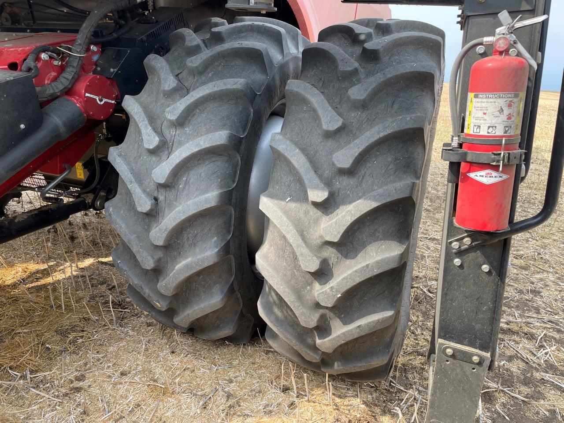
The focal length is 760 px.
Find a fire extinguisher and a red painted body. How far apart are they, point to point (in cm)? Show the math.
Fire extinguisher: at (492, 130), depth ≈ 193.7 cm
Red painted body: at (483, 192), depth ≈ 198.1 cm
Offset across the image ≈ 15.9 cm
Depth offset = 198.1 - 193.7 = 4.4 cm
Distance = sqrt(offset across the image^2 + depth offset^2) = sqrt(15.9^2 + 4.4^2) = 16.5 cm
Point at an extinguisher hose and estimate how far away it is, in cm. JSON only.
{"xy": [454, 84], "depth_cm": 202.0}
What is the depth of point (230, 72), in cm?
267.8
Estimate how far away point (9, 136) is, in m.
2.456
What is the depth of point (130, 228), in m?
2.641
